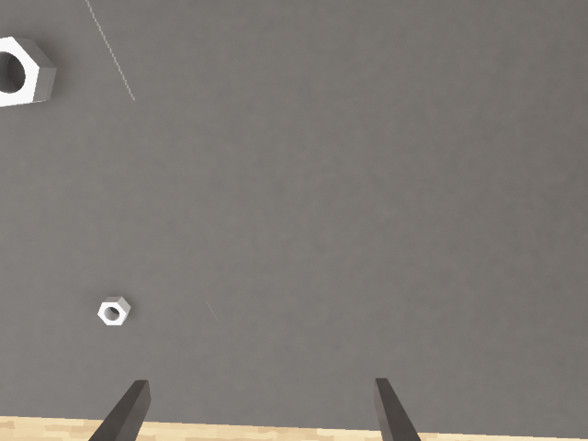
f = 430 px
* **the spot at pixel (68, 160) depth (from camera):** 0.205 m
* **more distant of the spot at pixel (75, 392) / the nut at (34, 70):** The spot at pixel (75, 392)
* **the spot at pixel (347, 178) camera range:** 0.203 m
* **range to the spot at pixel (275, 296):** 0.224 m
